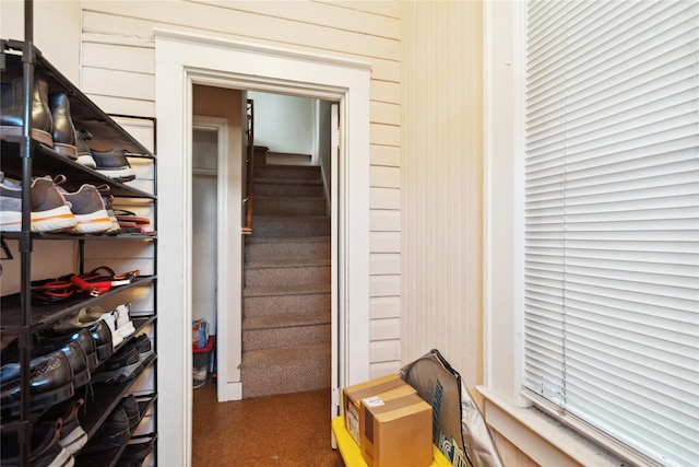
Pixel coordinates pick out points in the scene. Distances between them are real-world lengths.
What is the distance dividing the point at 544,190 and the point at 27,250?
4.21 feet

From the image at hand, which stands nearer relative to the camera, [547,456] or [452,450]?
[547,456]

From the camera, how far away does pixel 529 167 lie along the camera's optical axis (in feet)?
3.18

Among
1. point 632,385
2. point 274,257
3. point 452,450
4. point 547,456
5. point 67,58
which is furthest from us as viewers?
point 274,257

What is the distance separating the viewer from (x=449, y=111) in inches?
52.6

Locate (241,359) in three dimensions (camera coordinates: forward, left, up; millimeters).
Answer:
(2508, 871, -1017)

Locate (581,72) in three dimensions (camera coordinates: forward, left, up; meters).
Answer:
(0.81, -0.61, 0.42)

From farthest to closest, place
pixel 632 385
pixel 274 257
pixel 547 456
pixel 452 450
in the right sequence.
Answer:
pixel 274 257 > pixel 452 450 > pixel 547 456 > pixel 632 385

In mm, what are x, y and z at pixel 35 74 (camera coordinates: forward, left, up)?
(740, 750, 378)

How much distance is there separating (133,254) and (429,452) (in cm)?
149

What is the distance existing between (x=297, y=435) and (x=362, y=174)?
171 cm

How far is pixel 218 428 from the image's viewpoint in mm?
2090

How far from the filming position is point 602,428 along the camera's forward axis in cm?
74

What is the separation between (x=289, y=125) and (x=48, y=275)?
4.14 m

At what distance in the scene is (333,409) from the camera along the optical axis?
5.87 ft

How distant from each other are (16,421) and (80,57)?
149 centimetres

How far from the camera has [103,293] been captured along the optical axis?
3.32 feet

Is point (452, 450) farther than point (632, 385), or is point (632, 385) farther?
point (452, 450)

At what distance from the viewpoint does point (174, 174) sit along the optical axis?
4.82 feet

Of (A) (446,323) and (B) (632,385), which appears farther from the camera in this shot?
(A) (446,323)

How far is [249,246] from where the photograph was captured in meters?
3.14

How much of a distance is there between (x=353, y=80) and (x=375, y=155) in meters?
0.43

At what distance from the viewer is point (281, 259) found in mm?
3217
